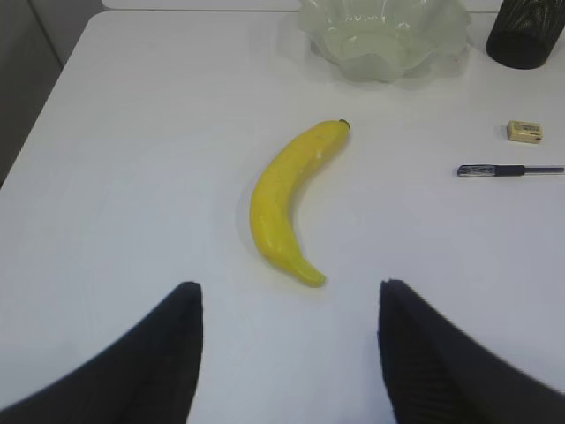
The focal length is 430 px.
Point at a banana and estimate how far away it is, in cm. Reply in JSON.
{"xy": [287, 201], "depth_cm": 40.0}
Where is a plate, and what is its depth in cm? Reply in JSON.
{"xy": [386, 40], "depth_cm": 60.8}
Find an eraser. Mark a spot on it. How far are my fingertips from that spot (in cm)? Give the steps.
Where the fingertips would meet: at (290, 311), depth ≈ 12.0 cm
Eraser: at (525, 132), depth ≈ 47.9 cm
Forward = object depth − fingertip depth = 47.9 − 12.0 = 35.9 cm
Right of the fingertips ≈ 26.4 cm
Down from the fingertips ≈ -10.3 cm
Total distance = √(forward² + right² + down²) = √(35.9² + 26.4² + (-10.3)²) = 45.7 cm
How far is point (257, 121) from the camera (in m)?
0.51
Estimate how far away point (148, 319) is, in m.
0.10
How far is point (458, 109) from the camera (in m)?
0.52
